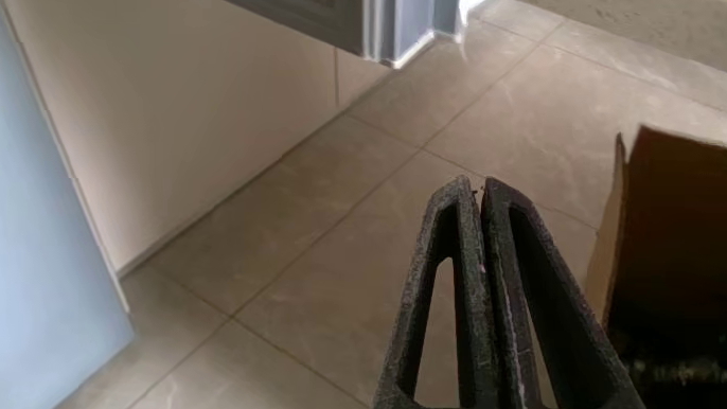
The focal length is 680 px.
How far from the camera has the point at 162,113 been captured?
1086 mm

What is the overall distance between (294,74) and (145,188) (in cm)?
36.1

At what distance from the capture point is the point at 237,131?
1252 mm

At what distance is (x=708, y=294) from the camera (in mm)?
1033

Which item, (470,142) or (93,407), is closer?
(93,407)

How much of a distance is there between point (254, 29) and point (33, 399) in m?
0.66

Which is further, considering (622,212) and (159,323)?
(159,323)

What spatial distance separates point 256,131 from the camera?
4.252 feet

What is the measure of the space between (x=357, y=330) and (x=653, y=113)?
35.52 inches

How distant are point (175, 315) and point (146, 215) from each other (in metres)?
0.18

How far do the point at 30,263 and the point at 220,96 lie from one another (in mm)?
413

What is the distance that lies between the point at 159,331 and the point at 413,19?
935 mm

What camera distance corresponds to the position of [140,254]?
1.19 metres

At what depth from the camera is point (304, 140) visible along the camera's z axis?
1.45 meters

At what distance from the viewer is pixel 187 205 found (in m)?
1.22

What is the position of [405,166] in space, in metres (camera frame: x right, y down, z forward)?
(0.090, -0.080, 1.451)

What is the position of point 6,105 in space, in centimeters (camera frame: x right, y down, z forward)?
(-40.2, -11.2, 81.2)

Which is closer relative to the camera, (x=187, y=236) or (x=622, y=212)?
(x=622, y=212)

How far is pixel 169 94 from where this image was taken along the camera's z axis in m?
1.08

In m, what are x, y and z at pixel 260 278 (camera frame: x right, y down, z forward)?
(-0.184, 0.132, 1.252)

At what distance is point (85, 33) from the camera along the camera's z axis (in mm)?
923
